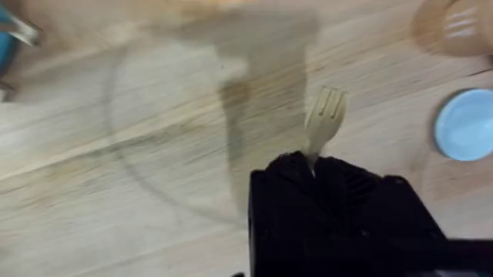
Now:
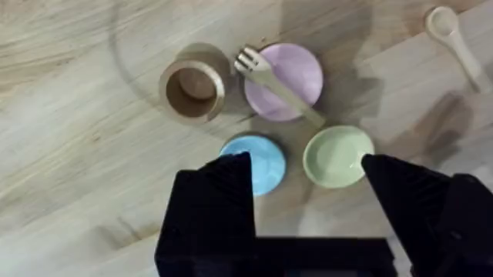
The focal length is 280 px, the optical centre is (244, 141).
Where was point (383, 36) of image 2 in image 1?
out of view
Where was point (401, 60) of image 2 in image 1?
out of view
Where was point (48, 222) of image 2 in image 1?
[219, 162]
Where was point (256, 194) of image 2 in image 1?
[467, 158]
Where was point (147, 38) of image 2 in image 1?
out of view
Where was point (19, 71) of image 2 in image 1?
out of view
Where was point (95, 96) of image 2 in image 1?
[339, 21]
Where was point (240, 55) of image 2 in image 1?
out of view
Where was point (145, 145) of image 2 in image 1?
[367, 85]
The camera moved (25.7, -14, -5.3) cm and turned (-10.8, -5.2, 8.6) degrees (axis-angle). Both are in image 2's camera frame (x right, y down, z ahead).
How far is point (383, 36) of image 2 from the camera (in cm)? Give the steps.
Same point in image 1: out of view, so can't triangulate
Depth by eye ≈ 27.6 cm
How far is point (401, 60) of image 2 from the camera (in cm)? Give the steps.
Same point in image 1: out of view, so can't triangulate
Depth by eye ≈ 28.5 cm
